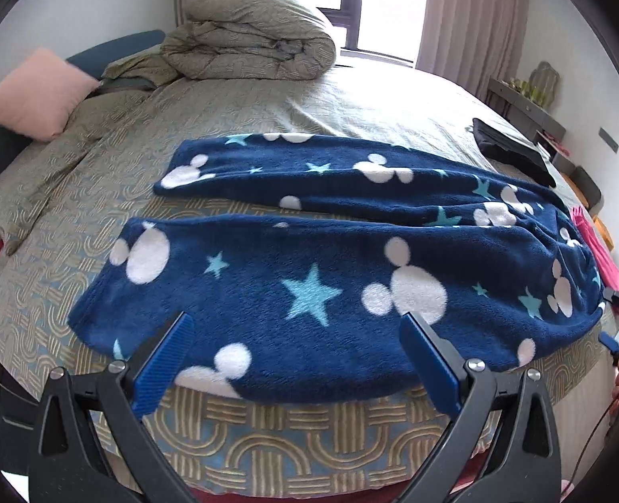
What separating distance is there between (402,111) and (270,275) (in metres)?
0.609

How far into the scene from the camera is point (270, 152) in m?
0.358

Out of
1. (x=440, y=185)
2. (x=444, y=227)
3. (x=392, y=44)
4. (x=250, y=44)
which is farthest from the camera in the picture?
(x=392, y=44)

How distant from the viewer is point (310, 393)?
15.3 centimetres

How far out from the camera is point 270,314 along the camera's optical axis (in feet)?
0.621

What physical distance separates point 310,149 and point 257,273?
0.243m

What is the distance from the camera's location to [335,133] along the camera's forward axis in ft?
1.421

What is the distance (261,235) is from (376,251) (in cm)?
11.2

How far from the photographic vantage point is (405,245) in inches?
9.14

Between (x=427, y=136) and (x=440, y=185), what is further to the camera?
(x=427, y=136)

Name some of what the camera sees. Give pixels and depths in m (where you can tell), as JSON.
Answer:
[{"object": "pink pillow", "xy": [38, 92]}, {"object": "rolled duvet", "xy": [250, 44], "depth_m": 0.582}, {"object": "patterned bedspread", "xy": [246, 444], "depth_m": 0.133}]

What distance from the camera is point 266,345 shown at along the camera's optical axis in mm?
172

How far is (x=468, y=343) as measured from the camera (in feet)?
0.595

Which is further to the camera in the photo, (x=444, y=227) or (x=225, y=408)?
(x=444, y=227)

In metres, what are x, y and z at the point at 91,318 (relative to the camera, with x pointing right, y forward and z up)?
(-0.201, 0.156, -0.065)

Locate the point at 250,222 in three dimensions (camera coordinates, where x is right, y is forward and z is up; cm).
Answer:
(-5.7, 23.4, 2.8)

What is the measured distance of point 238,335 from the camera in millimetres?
174

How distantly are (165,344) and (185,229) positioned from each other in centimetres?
17.5
